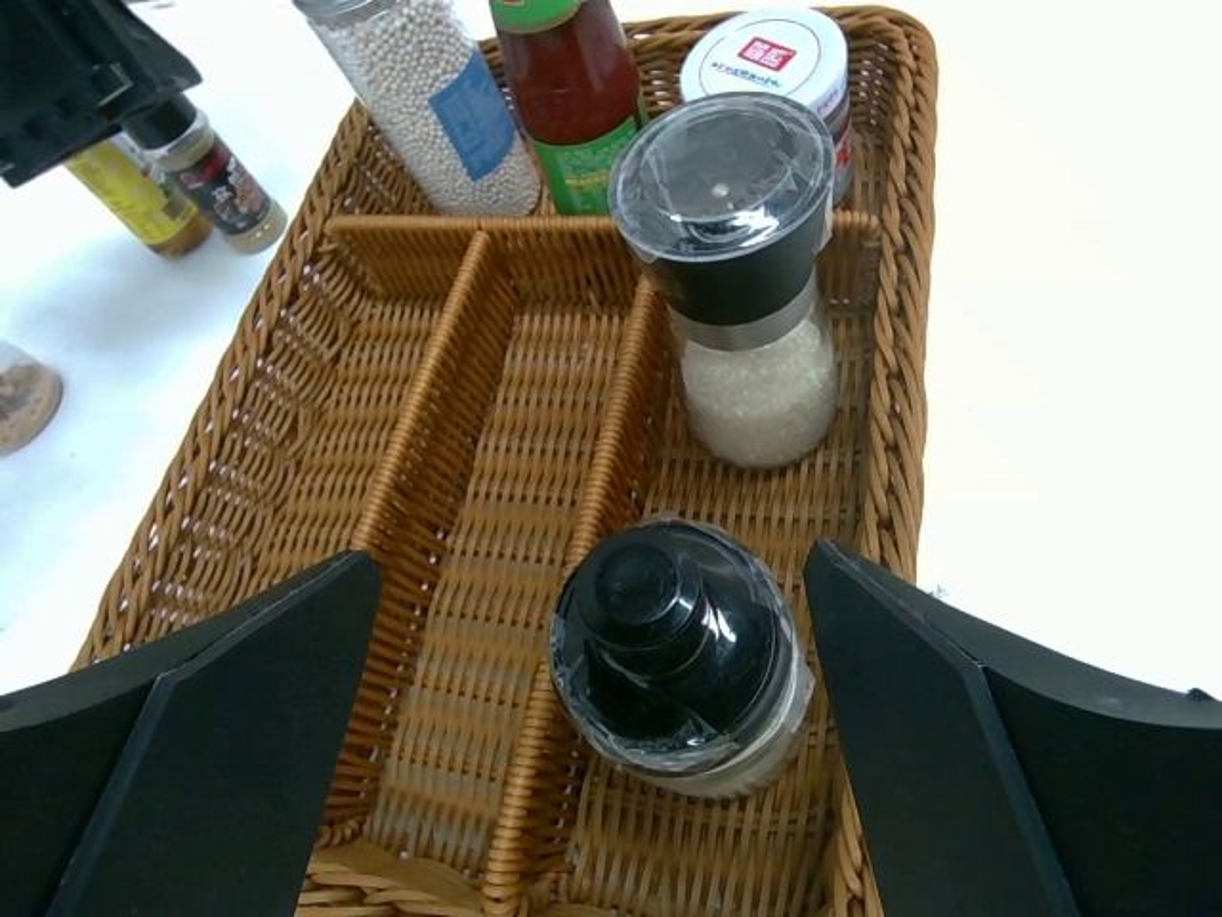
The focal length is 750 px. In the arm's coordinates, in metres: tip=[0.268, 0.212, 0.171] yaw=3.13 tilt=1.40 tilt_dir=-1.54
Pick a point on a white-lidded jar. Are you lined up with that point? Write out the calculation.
White-lidded jar: pixel (783, 52)
Going straight down, the gripper lands at: (608, 586)
Gap right in the image: about 0.061 m
Gap up in the image: about 0.208 m
Image right, in the arm's axes = (cos(yaw), sin(yaw)) = (cos(3.13), sin(3.13)) = (-1.000, 0.012)
Image up, in the arm's axes = (-sin(yaw), cos(yaw)) = (-0.012, -1.000)
Move = gap right * image right + gap up * image up = 0.061 * (-1.000, 0.012) + 0.208 * (-0.012, -1.000) = (-0.063, -0.207) m
Target = tip + move = (0.268, 0.212) + (-0.063, -0.207) = (0.205, 0.005) m
Distance to move = sqrt((-0.063)^2 + (-0.207)^2) = 0.216 m
Lined up (within 0.02 m)? 0.216 >= 0.02, so no
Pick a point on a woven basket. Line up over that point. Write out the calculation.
Woven basket: pixel (443, 400)
Going straight down, the gripper lands at: (608, 586)
Gap right in the image: about -0.095 m
Gap up in the image: about 0.125 m
Image right, in the arm's axes = (cos(yaw), sin(yaw)) = (cos(3.13), sin(3.13)) = (-1.000, 0.012)
Image up, in the arm's axes = (-sin(yaw), cos(yaw)) = (-0.012, -1.000)
Move = gap right * image right + gap up * image up = -0.095 * (-1.000, 0.012) + 0.125 * (-0.012, -1.000) = (0.093, -0.126) m
Target = tip + move = (0.268, 0.212) + (0.093, -0.126) = (0.361, 0.086) m
Distance to move = sqrt(0.093^2 + (-0.126)^2) = 0.157 m
Lined up before moving (within 0.02 m)? 0.157 >= 0.02, so no
